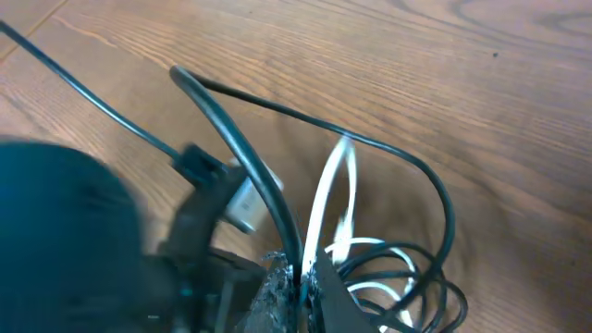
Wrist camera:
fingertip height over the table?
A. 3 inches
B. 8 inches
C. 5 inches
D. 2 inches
B
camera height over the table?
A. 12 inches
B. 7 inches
A
